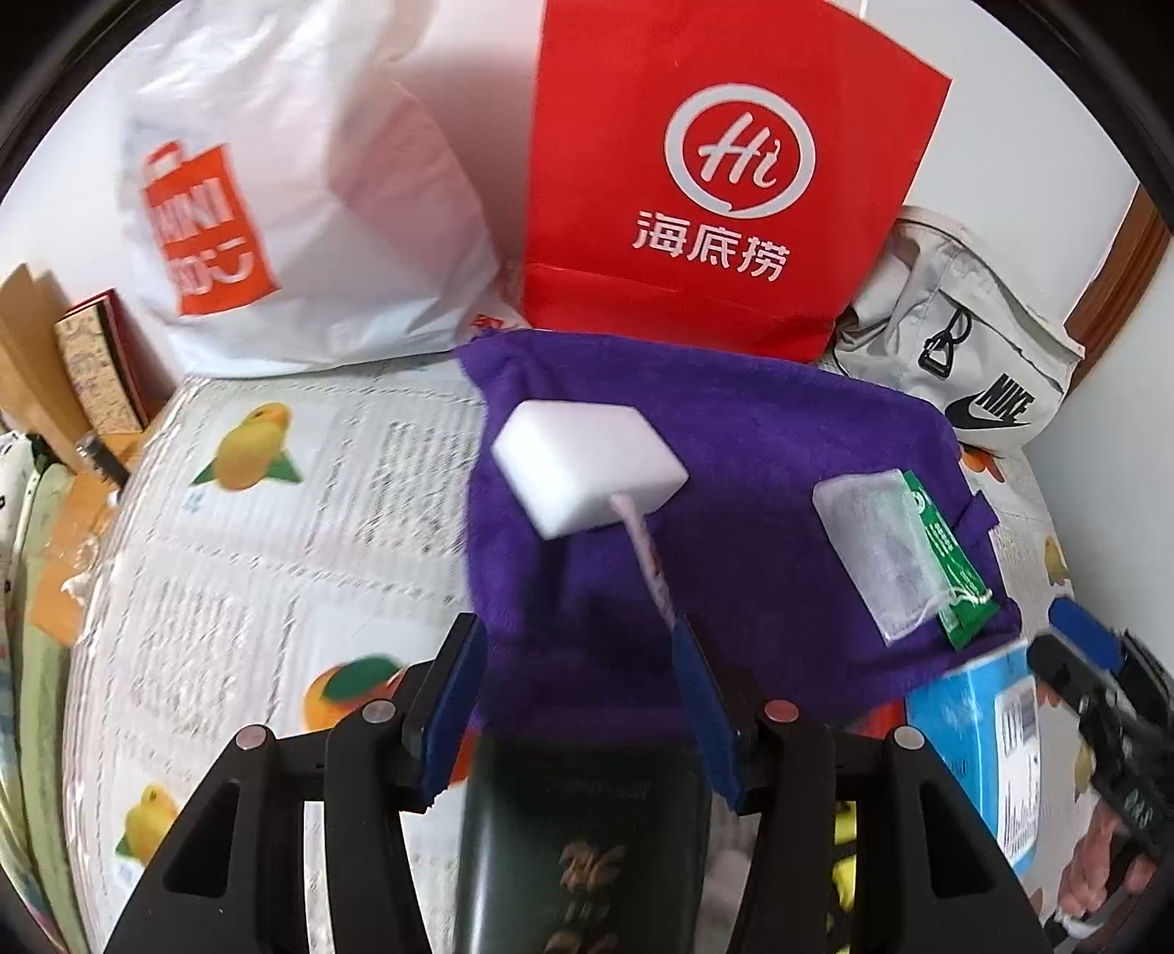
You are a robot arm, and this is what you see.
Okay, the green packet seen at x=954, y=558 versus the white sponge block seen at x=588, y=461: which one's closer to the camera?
the white sponge block

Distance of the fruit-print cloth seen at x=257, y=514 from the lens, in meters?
0.20 meters

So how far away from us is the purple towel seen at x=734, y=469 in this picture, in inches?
10 inches

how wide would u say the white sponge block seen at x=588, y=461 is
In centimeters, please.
6 centimeters

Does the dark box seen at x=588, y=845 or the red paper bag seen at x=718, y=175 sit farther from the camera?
the red paper bag

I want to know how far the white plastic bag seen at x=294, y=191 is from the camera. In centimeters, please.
12 centimeters

